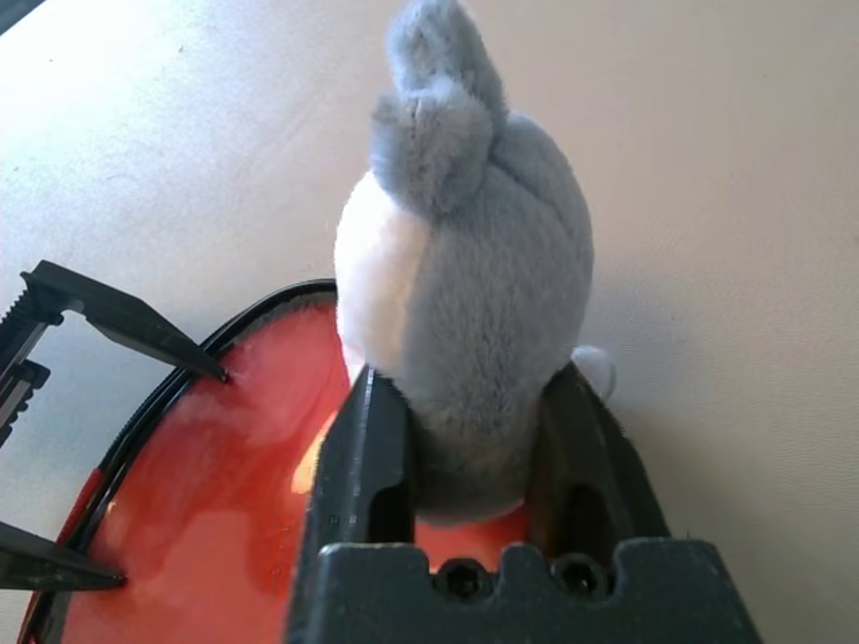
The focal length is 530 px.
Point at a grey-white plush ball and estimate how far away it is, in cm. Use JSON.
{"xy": [470, 254], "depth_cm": 9.2}
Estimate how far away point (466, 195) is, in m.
0.092
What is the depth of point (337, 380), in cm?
19.4
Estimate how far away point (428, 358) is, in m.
0.096
